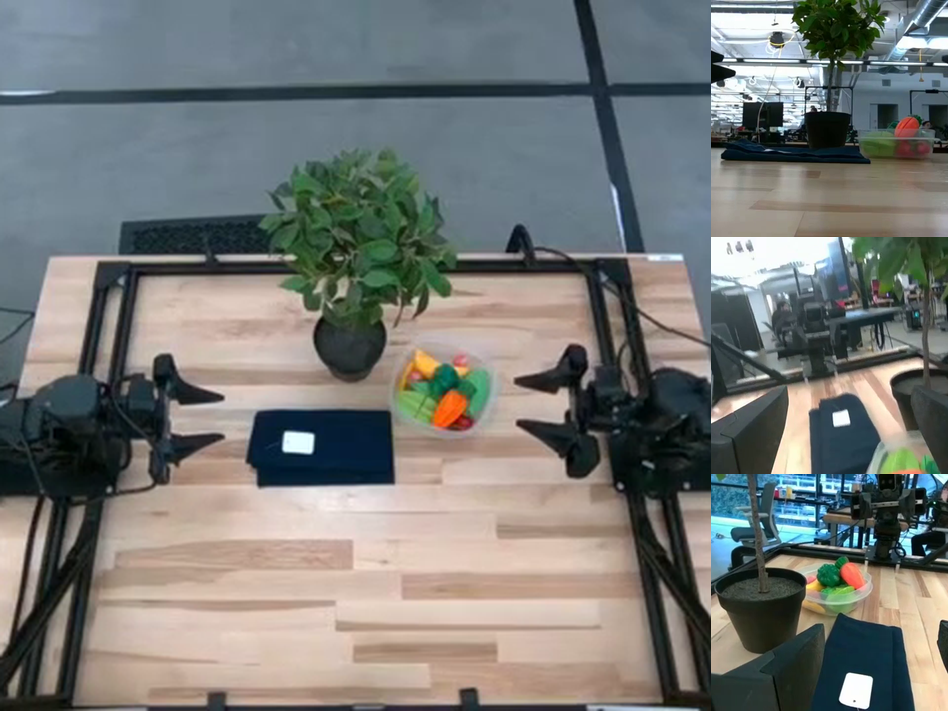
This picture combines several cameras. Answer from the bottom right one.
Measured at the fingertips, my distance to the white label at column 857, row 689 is one hundred eighty millimetres.
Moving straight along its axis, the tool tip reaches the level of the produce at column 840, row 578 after three hundred forty-two millimetres.
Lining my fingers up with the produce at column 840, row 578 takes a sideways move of fifty-three millimetres to the left.
